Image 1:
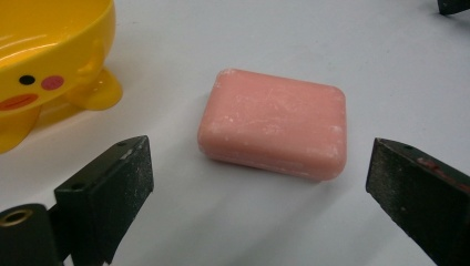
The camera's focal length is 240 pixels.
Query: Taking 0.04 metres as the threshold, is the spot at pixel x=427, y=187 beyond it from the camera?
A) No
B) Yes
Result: B
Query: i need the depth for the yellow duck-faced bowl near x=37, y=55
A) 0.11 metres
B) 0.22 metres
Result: A
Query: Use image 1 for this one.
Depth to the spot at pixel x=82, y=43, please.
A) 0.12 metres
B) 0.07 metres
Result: A
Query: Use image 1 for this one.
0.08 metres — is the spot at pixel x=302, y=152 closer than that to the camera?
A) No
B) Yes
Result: A
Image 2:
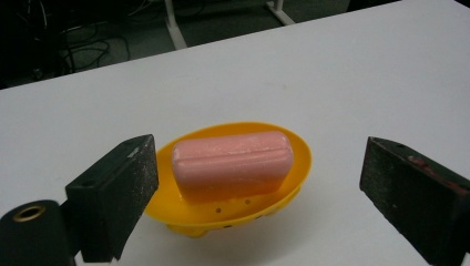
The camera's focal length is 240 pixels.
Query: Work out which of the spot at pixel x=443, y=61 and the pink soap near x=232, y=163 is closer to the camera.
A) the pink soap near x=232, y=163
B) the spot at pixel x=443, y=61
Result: A
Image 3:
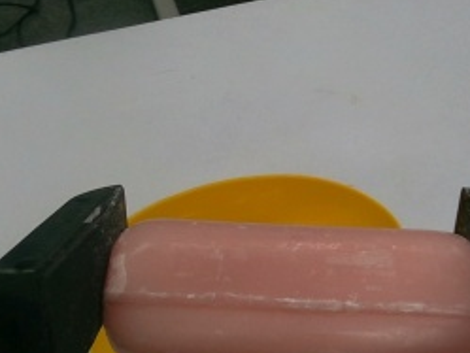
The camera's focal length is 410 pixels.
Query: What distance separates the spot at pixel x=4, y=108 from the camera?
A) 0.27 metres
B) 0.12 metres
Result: A
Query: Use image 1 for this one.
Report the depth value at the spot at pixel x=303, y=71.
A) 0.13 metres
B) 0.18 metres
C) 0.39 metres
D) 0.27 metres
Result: B
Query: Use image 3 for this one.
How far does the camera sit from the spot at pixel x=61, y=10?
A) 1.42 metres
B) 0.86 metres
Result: A
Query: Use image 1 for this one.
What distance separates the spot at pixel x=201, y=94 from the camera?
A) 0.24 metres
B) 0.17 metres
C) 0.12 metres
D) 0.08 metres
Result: B
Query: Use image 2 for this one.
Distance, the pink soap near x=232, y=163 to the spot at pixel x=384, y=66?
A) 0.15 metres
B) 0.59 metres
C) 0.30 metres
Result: C
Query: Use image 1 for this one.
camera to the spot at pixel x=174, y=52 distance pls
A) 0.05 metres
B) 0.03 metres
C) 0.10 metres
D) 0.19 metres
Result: D
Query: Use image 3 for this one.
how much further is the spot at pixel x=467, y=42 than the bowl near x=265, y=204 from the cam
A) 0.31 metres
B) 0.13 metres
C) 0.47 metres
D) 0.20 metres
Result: B
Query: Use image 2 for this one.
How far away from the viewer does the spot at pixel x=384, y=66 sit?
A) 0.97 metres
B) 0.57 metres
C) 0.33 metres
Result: C
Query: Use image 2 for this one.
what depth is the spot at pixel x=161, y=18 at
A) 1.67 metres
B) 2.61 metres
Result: A
